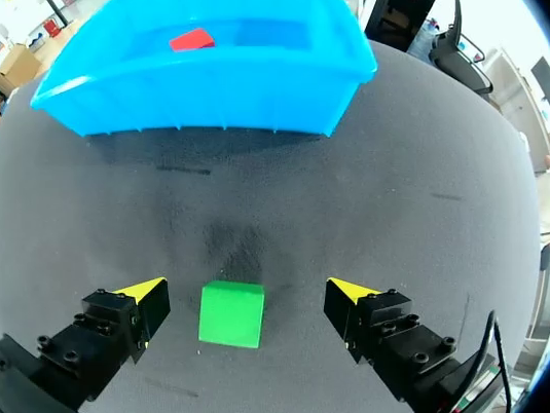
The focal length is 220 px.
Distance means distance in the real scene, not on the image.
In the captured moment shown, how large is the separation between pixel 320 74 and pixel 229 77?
1.67 inches

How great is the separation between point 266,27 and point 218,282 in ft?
0.741

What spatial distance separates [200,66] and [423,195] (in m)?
0.164

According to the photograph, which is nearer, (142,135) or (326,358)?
(326,358)

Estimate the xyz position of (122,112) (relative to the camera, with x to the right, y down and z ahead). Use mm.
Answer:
(-99, -63, 108)

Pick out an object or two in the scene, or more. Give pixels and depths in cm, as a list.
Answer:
- green cube [232,313]: 8.8 cm
- box [208,100]: 10.7 cm
- red cube [191,40]: 11.8 cm

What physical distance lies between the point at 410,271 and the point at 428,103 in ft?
0.528

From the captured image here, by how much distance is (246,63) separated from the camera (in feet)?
0.256

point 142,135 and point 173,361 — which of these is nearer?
point 173,361

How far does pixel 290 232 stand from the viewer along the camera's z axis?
0.125 m

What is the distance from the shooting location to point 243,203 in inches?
5.00

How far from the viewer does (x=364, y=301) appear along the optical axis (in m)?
0.075

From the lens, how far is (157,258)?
0.383ft

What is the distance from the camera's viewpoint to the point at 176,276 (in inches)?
4.56

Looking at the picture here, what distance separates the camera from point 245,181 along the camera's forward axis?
13.0 cm

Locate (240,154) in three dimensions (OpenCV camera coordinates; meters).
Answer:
(-0.022, -0.033, 0.133)

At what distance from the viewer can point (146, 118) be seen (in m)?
0.120
